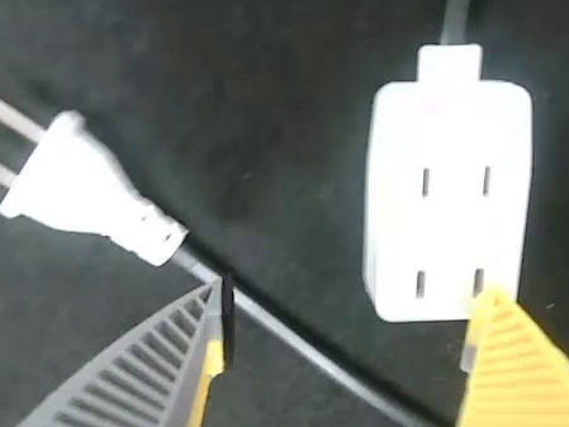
Prompt: From where this photo was taken, how far away is the loose plug located at (x=70, y=186)? (in millimeters) A rough figure will do. Return JSON.
Response: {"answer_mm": 124}

Prompt: closer one? point (x=214, y=185) / point (x=520, y=90)
Return JSON.
Response: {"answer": "point (x=520, y=90)"}

Prompt: What's the length of the vector from point (x=24, y=20) to point (x=123, y=42)? (in millimeters) A rough figure will do. Return JSON.
Response: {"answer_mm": 22}

Prompt: Compute the depth of point (x=123, y=42) in camera coordinates. (in millimeters) A rough figure will do. Return JSON.
Response: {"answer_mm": 123}

